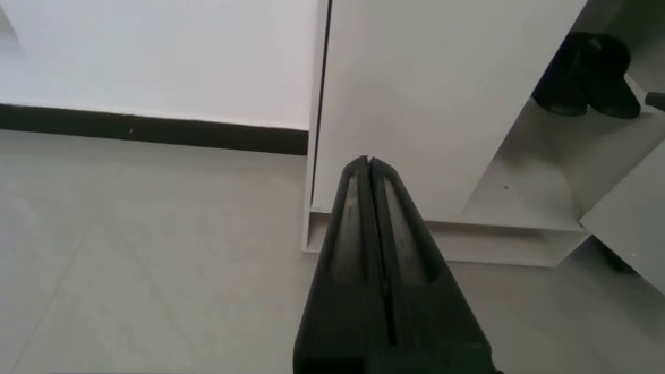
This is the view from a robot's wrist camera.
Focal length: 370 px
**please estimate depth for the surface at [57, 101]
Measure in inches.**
About 29.6 in

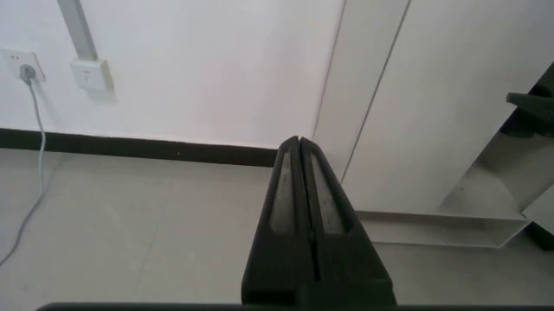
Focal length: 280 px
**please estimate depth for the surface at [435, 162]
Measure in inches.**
About 22.3 in

